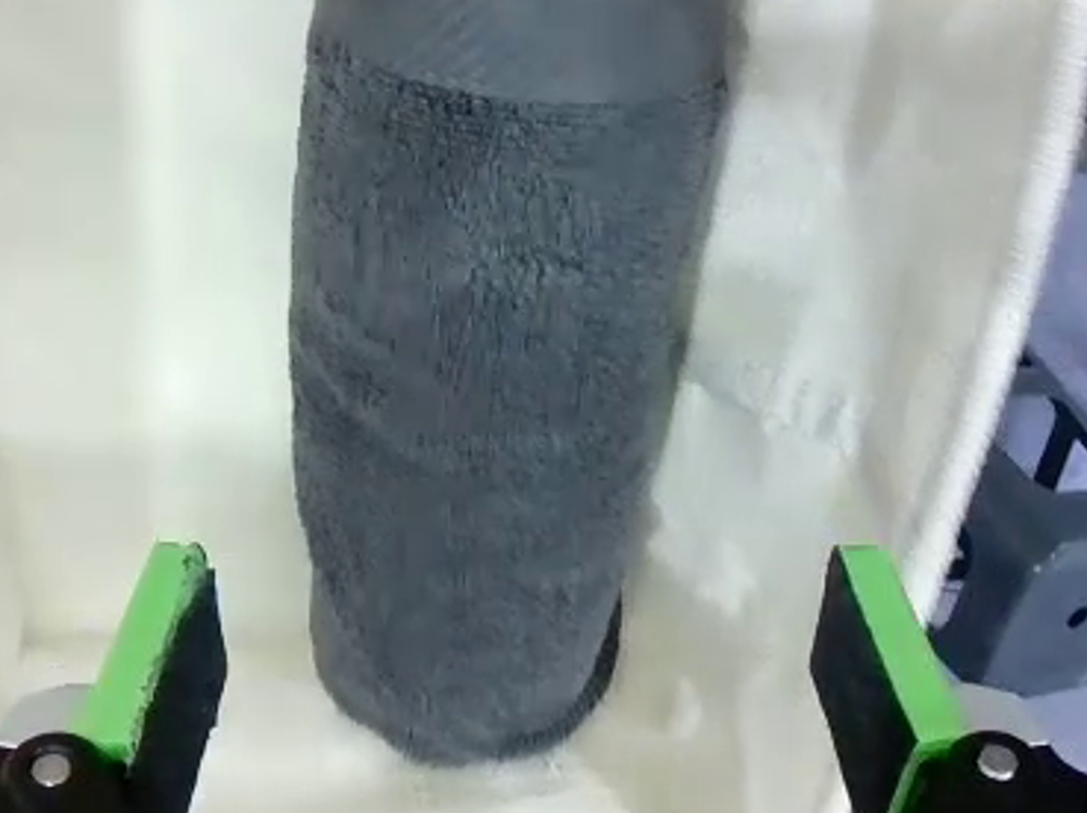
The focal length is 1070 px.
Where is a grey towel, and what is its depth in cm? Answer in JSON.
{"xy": [493, 296], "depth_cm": 19.1}
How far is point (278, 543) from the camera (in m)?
0.29
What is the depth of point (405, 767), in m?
0.28
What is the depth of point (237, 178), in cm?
24.8
